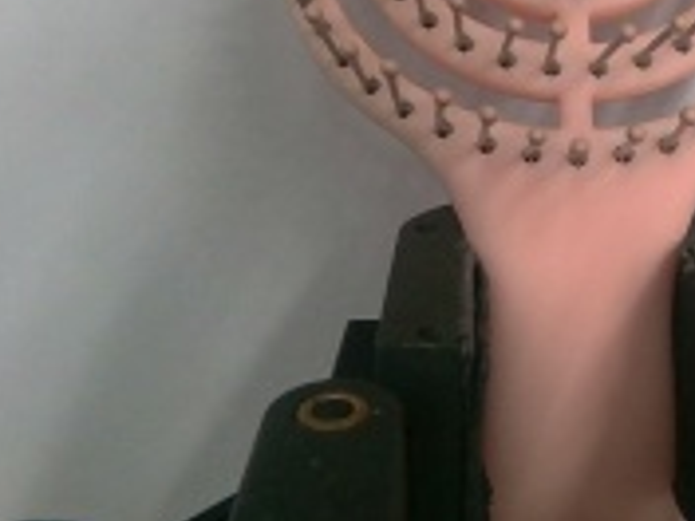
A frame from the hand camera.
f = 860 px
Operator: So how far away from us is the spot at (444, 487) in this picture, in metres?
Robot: 0.075
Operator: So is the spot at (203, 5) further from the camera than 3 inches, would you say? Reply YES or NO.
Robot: YES
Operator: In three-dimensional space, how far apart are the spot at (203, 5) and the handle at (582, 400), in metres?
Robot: 0.090
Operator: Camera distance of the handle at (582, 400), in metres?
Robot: 0.081
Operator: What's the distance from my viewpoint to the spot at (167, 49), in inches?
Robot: 5.4
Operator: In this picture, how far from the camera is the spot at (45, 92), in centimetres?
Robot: 14.0
